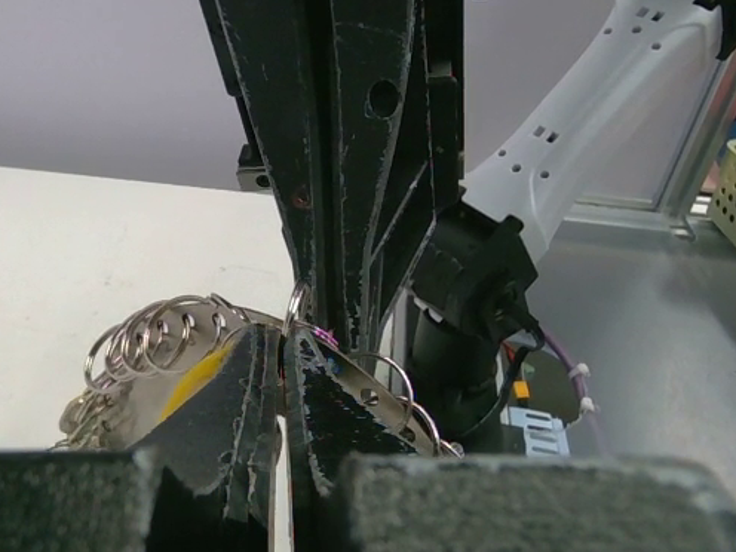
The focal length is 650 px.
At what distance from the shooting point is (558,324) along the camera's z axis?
1.928 feet

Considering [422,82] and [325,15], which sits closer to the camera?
[325,15]

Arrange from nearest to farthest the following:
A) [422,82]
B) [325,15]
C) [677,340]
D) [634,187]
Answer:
[325,15] → [422,82] → [677,340] → [634,187]

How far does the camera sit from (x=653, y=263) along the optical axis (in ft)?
2.211

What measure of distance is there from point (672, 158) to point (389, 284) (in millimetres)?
611

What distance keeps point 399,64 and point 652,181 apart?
636mm

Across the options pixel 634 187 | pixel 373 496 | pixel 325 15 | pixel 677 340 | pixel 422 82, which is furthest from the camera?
pixel 634 187

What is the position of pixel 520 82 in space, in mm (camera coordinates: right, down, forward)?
(156, -201, 685)

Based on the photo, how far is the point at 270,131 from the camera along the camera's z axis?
17.2 centimetres

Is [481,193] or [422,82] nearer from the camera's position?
[422,82]

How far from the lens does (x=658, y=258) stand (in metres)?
0.681

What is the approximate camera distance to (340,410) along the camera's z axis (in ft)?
0.309

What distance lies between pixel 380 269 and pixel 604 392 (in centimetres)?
38.9

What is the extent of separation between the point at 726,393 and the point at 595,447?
13.4cm

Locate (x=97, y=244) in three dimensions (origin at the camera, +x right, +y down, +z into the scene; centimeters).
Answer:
(-26.2, -3.1, 59.8)

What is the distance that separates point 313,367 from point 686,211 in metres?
0.711

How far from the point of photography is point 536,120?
0.450 metres

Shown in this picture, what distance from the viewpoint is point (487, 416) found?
1.548 feet

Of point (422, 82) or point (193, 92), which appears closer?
point (422, 82)

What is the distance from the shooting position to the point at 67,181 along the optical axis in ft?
2.231

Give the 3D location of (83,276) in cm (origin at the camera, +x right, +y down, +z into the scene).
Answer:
(-25.8, 0.1, 56.0)

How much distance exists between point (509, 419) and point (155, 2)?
0.537 m

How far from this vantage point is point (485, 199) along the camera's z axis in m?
0.432
